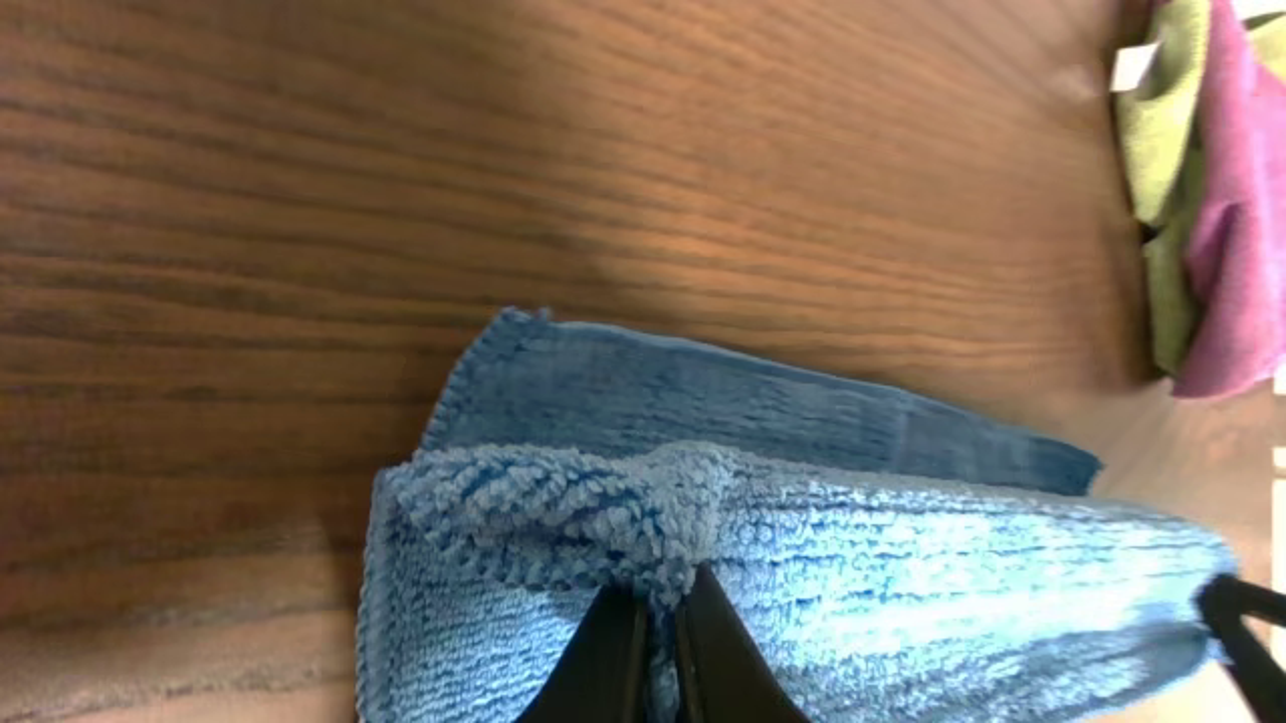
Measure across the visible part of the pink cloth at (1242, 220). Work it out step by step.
Real size ≈ 18.0 cm
Endpoints: (1227, 394), (1256, 60)
Apparent size = sqrt((1256 - 1227)^2 + (394 - 60)^2) = 335 px
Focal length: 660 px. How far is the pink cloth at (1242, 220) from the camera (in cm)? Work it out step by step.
Depth = focal length * real size / apparent size = 660 * 18.0 / 335 = 35.5 cm
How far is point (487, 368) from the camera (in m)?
0.126
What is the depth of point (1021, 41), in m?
0.279
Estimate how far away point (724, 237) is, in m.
0.169
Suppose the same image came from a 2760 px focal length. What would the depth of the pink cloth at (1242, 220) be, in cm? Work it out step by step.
Depth = focal length * real size / apparent size = 2760 * 18.0 / 335 = 148.3 cm
